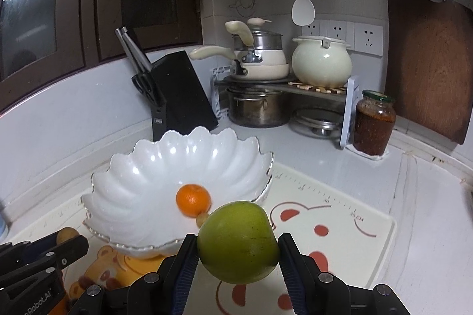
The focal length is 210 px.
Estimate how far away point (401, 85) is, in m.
0.354
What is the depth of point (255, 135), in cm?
52.6
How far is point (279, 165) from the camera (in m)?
0.393
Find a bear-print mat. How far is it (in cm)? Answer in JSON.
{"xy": [335, 222], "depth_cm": 26.6}
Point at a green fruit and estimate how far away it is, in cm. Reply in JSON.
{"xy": [239, 242], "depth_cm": 9.6}
